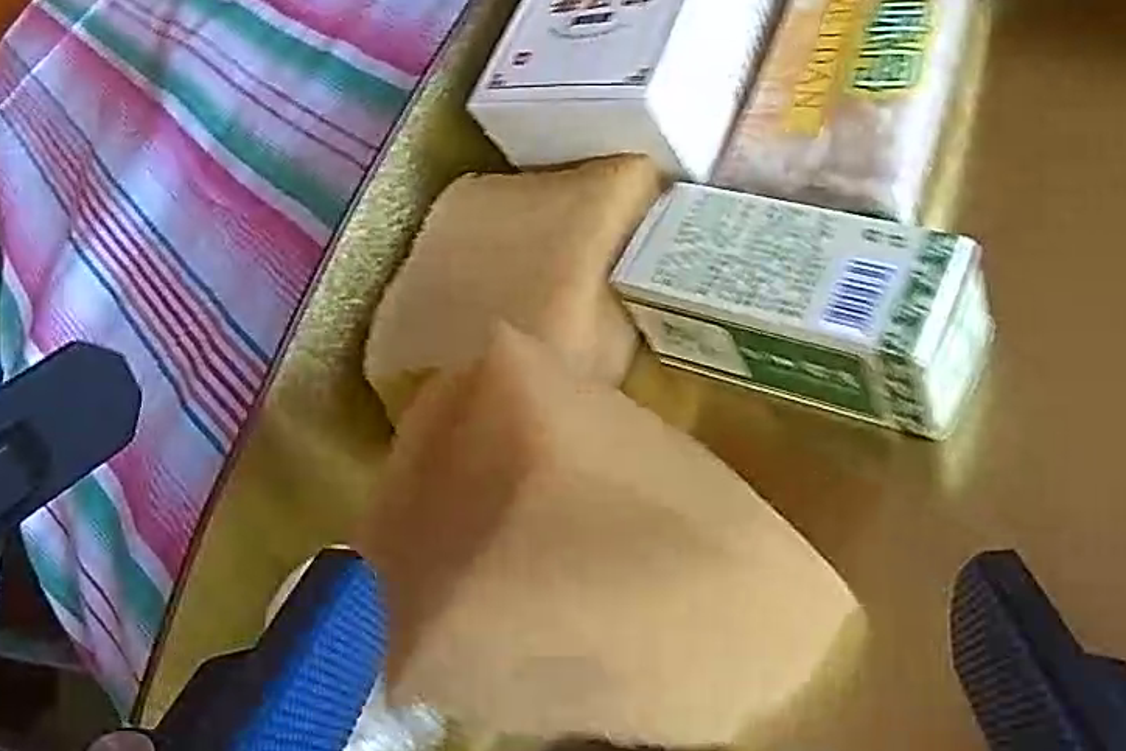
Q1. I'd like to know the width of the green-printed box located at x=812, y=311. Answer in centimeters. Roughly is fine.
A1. I'd put it at 4 cm.

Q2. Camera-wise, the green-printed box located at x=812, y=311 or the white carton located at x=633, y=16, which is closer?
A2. Looks like the green-printed box.

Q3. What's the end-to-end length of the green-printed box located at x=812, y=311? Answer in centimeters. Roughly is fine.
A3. I'd guess 8 cm.

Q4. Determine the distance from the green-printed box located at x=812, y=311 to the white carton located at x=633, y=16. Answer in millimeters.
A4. Around 87 mm.

